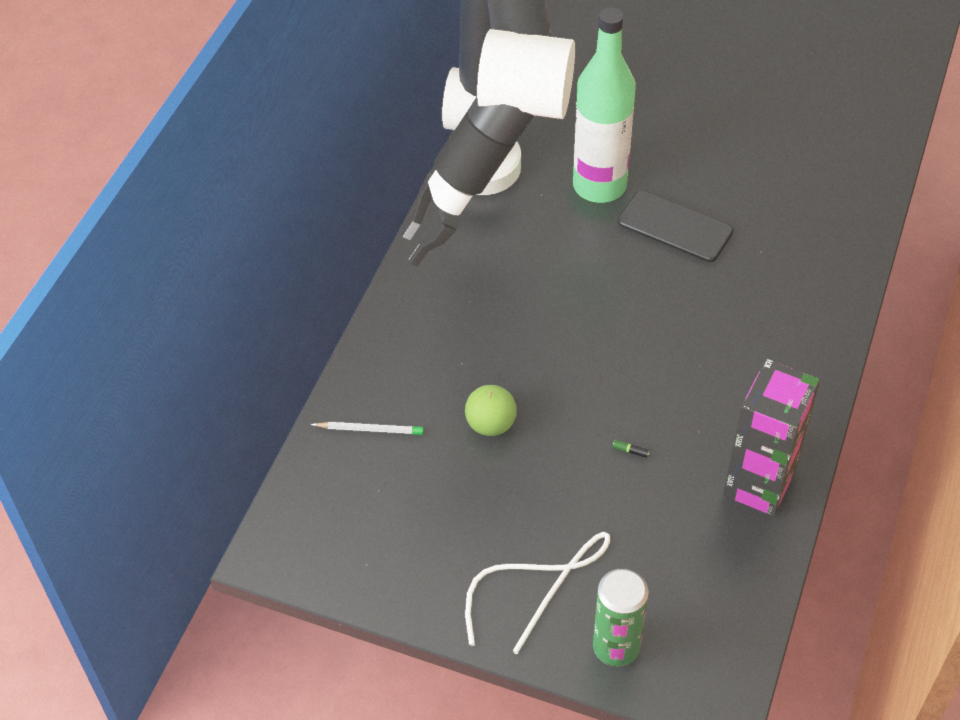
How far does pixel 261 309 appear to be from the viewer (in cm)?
239.0

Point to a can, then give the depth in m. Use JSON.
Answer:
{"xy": [620, 617], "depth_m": 1.628}

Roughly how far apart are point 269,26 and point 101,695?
0.98 meters

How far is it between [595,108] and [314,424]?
1.804ft

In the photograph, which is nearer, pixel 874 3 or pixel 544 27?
pixel 544 27

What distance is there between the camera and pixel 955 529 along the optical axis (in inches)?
62.08

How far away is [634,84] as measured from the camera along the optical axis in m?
2.02

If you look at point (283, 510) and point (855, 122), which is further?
point (855, 122)

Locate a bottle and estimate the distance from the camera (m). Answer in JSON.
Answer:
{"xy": [604, 116], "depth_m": 2.021}

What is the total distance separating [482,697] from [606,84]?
0.97 meters

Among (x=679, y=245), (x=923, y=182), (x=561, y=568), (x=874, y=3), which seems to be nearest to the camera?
(x=561, y=568)

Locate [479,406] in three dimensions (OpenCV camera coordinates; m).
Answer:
(-0.001, 0.057, 1.877)

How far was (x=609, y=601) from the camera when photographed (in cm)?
162.4

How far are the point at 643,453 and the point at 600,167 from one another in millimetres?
432

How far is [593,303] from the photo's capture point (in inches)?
80.38

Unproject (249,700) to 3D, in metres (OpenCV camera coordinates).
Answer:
(-0.356, 0.525, 2.382)

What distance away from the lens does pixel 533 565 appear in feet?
5.89

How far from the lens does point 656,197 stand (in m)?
2.14

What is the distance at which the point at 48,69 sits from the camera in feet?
10.69
